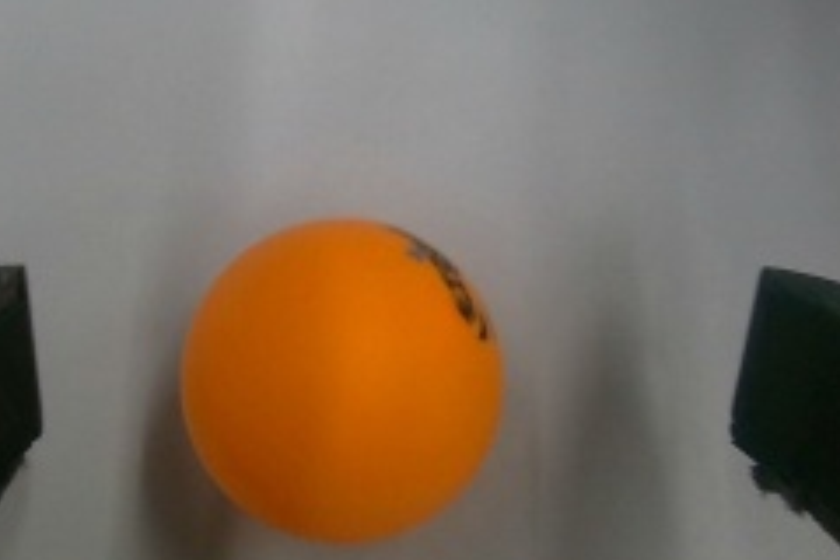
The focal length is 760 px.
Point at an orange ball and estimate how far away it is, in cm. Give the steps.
Pixel: (341, 344)
Opposite edges: (183, 381), (502, 381)
Apparent size = 502 - 183 = 319 px
Real size ≈ 3.8 cm
Depth = focal length * real size / apparent size = 760 * 3.8 / 319 = 9.1 cm
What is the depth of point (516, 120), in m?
0.13
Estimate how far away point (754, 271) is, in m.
0.12
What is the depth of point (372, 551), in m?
0.12
